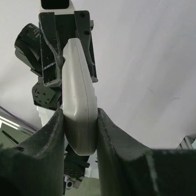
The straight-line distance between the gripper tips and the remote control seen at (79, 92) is twenty-three millimetres.
